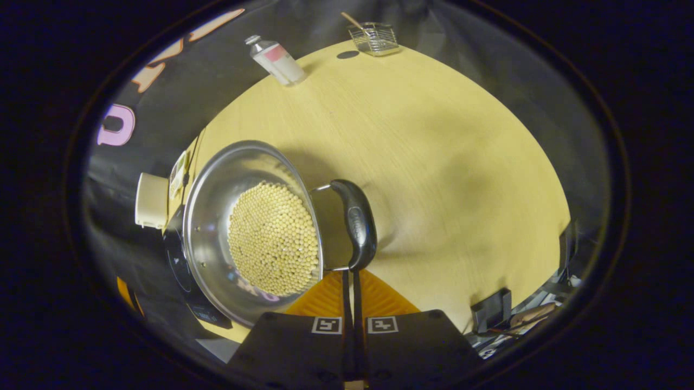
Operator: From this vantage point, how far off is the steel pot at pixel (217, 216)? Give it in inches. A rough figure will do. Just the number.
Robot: 10
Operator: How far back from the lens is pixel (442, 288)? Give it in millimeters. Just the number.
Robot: 153
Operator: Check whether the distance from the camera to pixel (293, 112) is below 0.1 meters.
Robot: no
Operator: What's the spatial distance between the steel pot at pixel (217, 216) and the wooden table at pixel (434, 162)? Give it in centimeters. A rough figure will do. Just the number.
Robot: 35
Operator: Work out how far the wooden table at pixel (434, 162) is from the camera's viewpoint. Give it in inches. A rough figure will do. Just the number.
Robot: 7
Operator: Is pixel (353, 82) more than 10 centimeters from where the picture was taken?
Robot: yes
